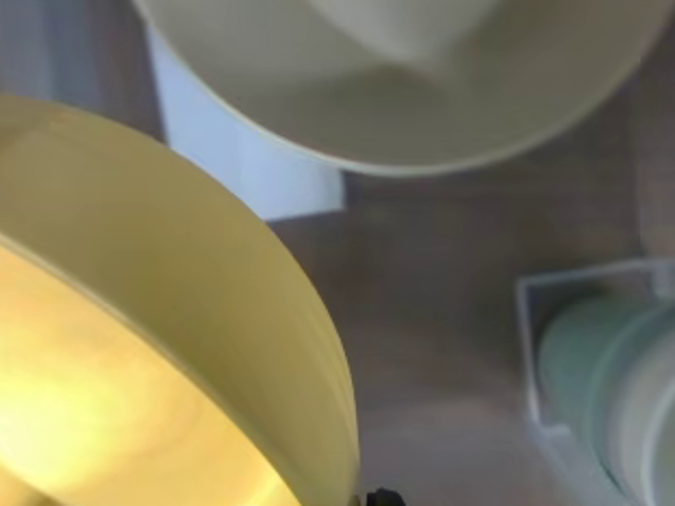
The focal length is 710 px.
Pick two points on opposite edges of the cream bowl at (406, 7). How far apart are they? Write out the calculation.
Actual size ≈ 17.1 cm
Opposite edges: (159, 31), (660, 31)
Size in the image = 660 - 159 = 501 px
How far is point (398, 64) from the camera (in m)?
0.292
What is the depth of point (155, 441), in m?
0.137
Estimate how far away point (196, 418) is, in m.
0.133
